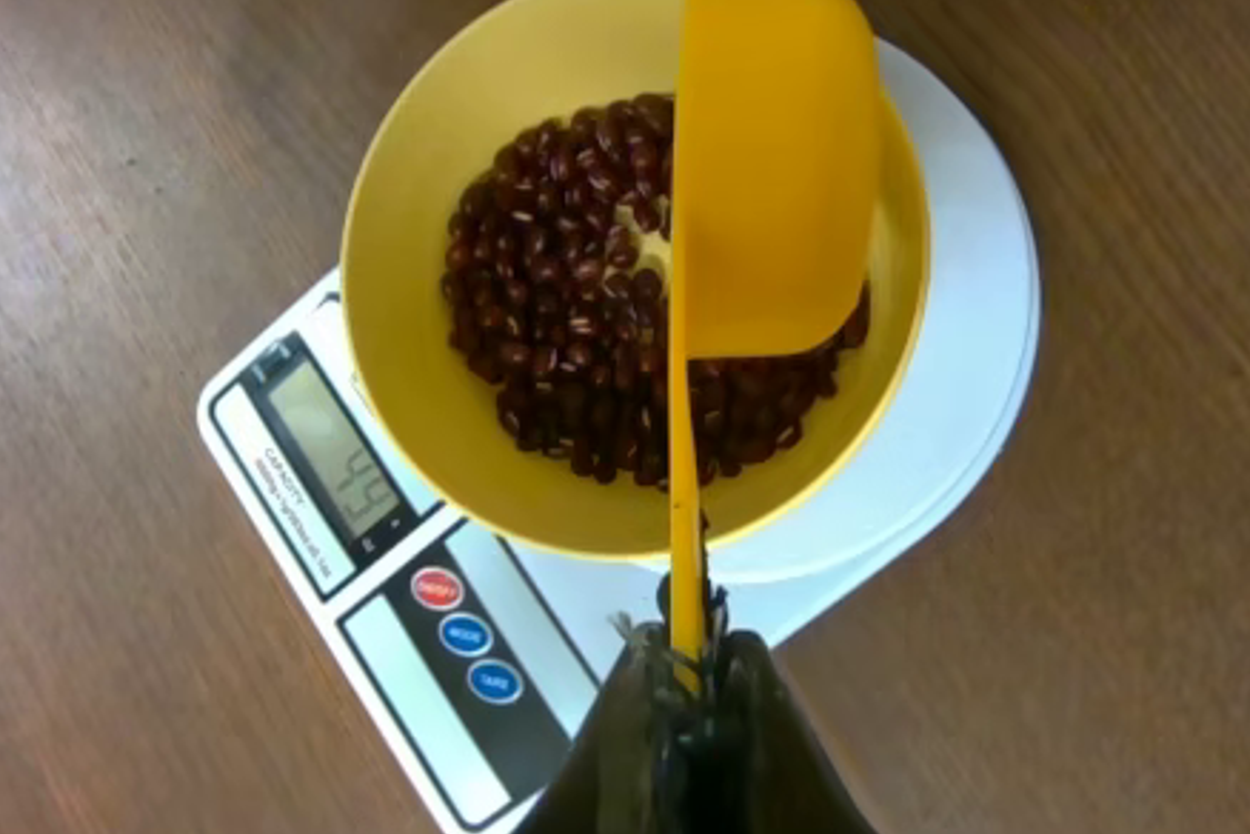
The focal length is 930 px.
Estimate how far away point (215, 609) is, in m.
0.276
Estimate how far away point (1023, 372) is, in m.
0.227
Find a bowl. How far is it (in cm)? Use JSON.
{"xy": [569, 49], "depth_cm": 20.4}
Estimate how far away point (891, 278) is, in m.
0.195
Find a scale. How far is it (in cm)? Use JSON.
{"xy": [463, 618], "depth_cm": 24.4}
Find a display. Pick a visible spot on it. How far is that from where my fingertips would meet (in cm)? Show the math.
Where the fingertips would meet: pixel (709, 676), depth ≈ 9.5 cm
Display: pixel (361, 492), depth ≈ 25.4 cm
Forward = object depth − fingertip depth = 25.4 − 9.5 = 15.9 cm
Right of the fingertips ≈ -9.6 cm
Down from the fingertips ≈ 0.8 cm
Straight-line distance = √(forward² + right² + down²) = √(15.9² + (-9.6)² + 0.8²) = 18.6 cm
